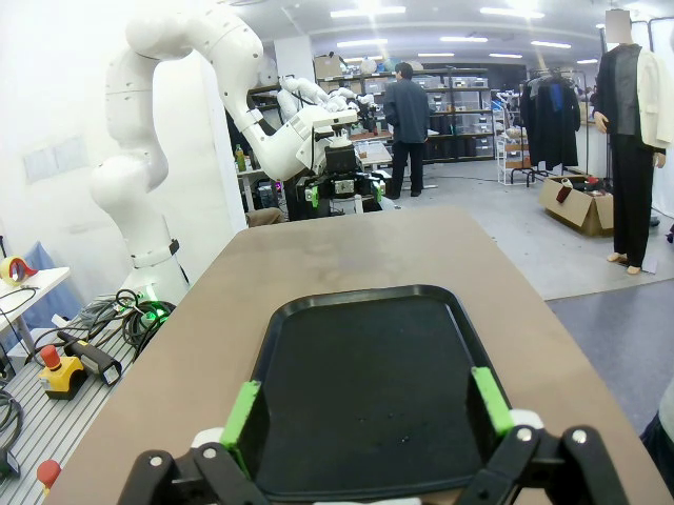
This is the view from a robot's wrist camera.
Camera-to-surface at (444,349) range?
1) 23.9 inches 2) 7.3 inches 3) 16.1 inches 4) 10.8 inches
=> 3)
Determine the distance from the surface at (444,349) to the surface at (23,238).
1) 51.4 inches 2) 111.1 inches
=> 2)
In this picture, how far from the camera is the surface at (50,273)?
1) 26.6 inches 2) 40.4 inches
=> 2)
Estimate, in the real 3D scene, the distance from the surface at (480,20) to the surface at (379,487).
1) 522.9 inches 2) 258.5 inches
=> 2)
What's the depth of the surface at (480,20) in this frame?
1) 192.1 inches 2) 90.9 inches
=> 1)
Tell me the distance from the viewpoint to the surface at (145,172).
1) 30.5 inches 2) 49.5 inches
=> 1)
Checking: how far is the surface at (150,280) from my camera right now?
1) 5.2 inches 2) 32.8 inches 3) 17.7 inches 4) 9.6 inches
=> 2)
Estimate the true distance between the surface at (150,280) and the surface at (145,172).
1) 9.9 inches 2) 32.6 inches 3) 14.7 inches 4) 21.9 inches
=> 1)
